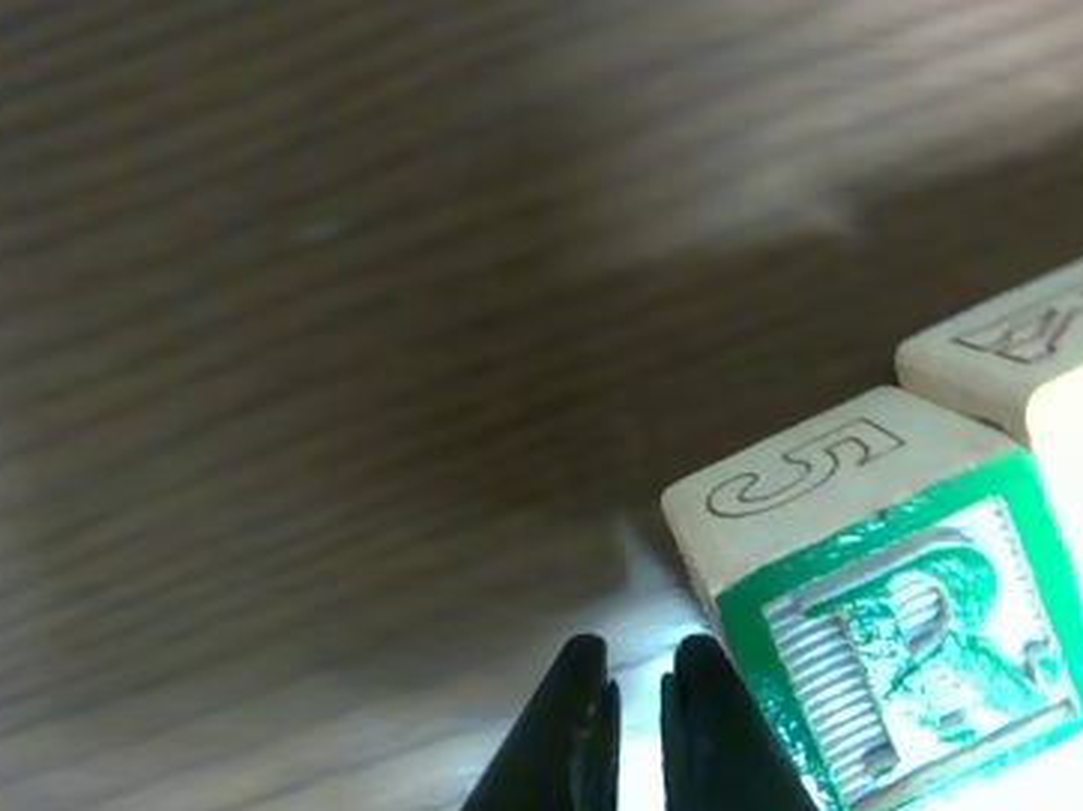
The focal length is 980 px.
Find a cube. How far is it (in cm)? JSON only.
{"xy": [869, 531], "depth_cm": 7.9}
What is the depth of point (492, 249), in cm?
10.3
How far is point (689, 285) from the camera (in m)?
0.106
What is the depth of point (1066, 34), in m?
0.107
